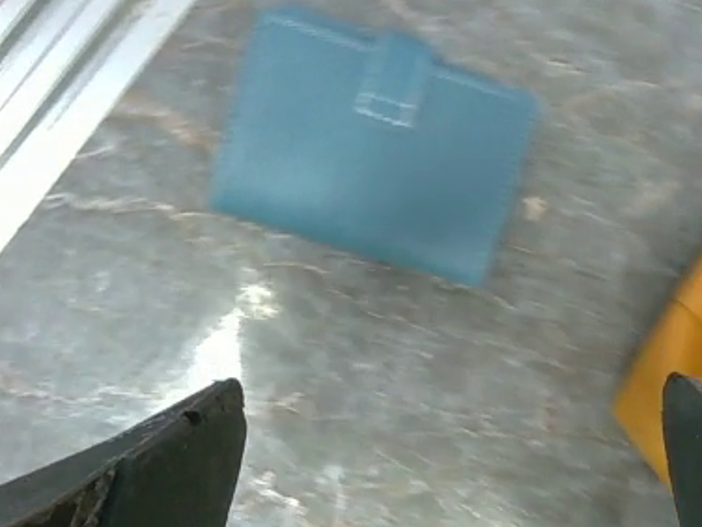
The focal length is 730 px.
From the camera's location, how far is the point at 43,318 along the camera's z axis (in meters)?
0.281

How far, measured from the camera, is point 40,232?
28.3 centimetres

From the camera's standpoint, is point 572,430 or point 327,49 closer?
point 327,49

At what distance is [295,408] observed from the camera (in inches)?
11.08

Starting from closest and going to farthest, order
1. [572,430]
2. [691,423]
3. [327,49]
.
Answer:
[691,423]
[327,49]
[572,430]

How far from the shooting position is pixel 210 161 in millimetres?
286

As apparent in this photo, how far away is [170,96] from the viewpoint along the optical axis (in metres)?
0.287

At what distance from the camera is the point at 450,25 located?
0.956 feet

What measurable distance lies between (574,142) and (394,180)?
8.1cm

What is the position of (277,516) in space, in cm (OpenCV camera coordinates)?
(-2.8, 9.6, 27.9)

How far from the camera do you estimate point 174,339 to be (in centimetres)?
28.2

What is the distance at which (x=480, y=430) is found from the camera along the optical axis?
0.283 metres

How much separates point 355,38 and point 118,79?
0.090 m

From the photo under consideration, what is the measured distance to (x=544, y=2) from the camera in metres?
0.293

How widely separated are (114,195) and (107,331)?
0.050 metres

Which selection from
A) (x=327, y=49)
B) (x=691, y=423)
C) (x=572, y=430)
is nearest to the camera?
(x=691, y=423)

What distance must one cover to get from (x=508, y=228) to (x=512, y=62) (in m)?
0.067

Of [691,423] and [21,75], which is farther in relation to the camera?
[21,75]

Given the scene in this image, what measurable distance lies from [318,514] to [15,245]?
5.80 inches

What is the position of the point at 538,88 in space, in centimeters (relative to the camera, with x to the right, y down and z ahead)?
(7.6, -7.0, 29.1)

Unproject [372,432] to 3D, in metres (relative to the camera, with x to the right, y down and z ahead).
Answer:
(0.009, 0.065, 0.282)

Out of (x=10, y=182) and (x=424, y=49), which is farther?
(x=10, y=182)

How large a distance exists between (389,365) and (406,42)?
0.393 ft
